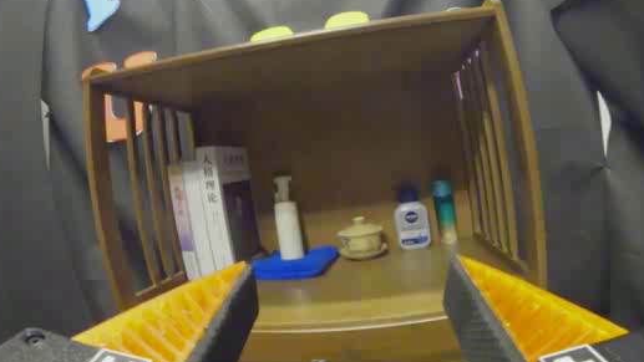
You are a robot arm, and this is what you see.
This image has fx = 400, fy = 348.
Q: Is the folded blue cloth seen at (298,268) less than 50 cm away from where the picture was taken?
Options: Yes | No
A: No
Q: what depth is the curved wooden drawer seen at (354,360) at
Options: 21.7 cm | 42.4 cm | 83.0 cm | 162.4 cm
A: 42.4 cm
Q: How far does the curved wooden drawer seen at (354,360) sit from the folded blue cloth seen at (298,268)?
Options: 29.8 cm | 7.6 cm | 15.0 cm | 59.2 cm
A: 29.8 cm
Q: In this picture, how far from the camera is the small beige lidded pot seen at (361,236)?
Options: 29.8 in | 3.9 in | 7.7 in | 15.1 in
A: 29.8 in
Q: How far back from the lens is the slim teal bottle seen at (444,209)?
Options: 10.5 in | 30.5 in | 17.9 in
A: 30.5 in
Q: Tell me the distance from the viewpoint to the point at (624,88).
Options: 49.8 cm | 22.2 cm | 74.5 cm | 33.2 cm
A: 74.5 cm
